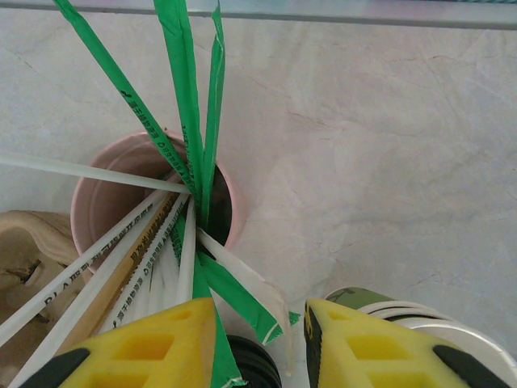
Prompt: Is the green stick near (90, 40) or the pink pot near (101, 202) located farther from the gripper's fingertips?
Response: The pink pot

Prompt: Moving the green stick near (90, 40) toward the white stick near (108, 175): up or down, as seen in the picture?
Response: Down

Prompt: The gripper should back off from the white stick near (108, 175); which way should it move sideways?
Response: Right

